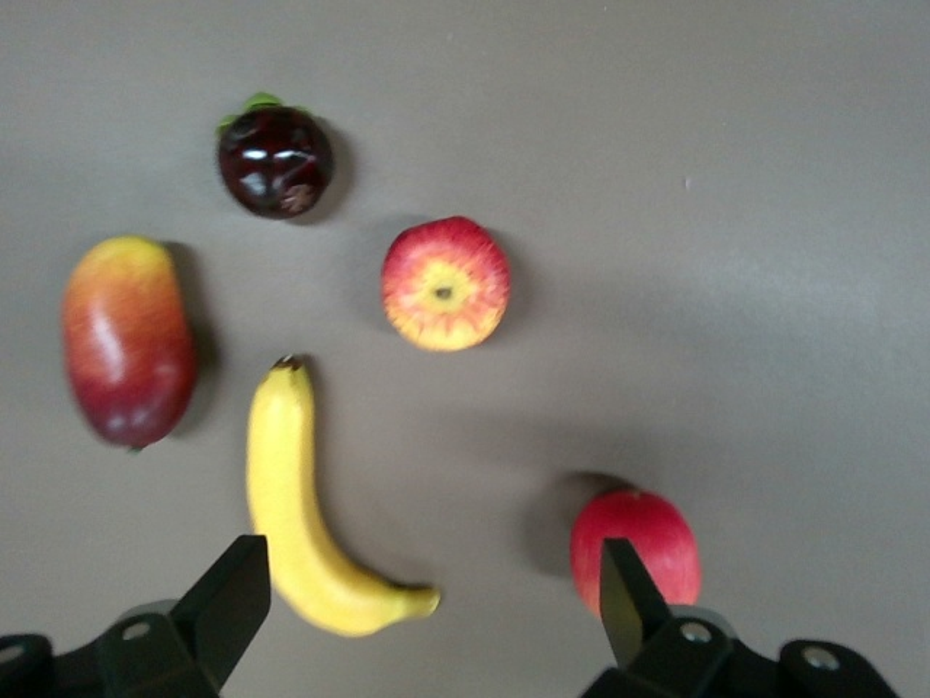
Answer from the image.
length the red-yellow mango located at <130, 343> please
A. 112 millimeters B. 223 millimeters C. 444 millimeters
A
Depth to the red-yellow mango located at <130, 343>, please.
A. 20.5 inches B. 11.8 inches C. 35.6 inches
B
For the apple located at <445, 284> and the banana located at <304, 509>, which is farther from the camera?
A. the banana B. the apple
A
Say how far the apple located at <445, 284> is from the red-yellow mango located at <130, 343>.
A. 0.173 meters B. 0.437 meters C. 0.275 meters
A
